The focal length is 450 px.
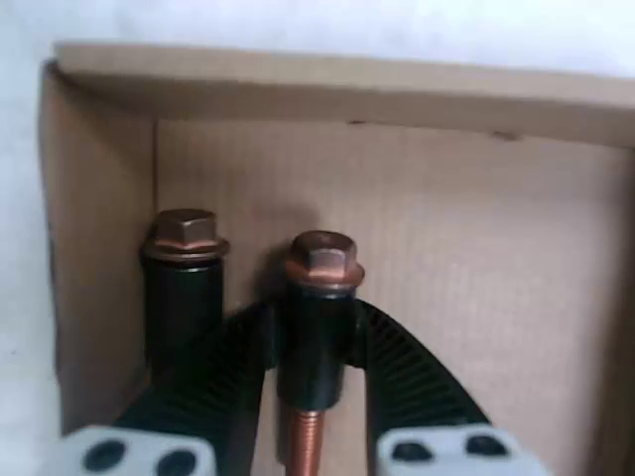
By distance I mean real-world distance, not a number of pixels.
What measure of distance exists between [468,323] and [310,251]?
0.195ft

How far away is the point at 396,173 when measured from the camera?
0.410 ft

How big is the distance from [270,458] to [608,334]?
0.373ft

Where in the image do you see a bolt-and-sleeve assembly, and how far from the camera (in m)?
(323, 297), 0.112 m

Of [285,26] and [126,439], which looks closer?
[126,439]

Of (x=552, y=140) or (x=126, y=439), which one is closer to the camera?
(x=126, y=439)

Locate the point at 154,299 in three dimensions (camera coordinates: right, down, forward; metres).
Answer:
(-0.044, 0.016, 0.114)

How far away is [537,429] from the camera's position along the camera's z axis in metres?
0.145

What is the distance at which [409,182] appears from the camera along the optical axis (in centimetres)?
12.6

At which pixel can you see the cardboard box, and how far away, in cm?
(466, 249), 13.1 cm

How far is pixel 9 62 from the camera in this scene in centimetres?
11.0

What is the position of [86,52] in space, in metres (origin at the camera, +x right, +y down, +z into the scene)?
(-0.036, -0.028, 0.068)

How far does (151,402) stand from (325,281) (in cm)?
4.6

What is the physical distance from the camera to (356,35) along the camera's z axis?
0.116 m

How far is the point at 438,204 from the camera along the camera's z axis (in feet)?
0.419

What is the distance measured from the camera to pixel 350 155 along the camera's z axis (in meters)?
0.123

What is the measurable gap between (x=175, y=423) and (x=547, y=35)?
5.11 inches

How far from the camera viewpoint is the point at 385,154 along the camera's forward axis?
124 millimetres
